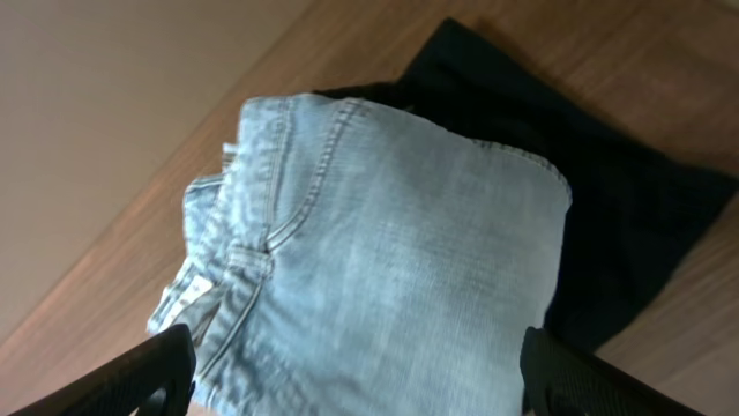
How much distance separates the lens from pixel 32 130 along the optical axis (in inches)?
13.35

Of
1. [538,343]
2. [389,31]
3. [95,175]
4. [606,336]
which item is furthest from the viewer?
[95,175]

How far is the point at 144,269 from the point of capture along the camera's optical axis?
1.311 ft

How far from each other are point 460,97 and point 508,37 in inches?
2.34

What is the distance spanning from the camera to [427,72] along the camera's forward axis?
0.32 metres

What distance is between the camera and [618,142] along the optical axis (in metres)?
0.24

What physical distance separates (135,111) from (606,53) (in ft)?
1.39

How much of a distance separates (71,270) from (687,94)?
0.62 meters

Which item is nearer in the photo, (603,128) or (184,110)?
(603,128)

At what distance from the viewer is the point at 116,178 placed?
42.3cm

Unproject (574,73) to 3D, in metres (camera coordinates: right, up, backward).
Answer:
(0.148, 0.095, -0.264)

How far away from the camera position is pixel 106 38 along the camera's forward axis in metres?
0.32

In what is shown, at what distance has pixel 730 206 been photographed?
207mm

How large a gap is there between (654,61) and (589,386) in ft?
0.86

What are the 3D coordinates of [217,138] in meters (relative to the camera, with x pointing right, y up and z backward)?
(-0.161, 0.075, -0.406)

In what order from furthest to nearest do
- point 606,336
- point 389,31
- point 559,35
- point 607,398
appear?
point 389,31 > point 559,35 > point 606,336 > point 607,398

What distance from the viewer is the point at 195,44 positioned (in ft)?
1.21

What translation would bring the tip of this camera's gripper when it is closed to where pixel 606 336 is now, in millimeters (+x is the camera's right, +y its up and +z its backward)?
(140, -41, -121)

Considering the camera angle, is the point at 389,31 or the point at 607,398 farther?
the point at 389,31

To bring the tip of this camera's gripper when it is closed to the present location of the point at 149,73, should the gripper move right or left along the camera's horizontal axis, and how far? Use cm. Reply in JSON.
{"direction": "left", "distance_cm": 21.1}

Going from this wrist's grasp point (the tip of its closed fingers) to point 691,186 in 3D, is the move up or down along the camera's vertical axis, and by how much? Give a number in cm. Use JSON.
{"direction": "up", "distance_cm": 4.7}

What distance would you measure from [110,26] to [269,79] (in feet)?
0.47

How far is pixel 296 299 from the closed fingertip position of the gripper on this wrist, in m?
0.15

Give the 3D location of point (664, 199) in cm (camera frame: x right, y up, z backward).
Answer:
(17.8, 0.4, -22.1)

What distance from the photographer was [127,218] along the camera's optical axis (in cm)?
43.6

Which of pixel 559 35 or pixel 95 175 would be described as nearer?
pixel 559 35
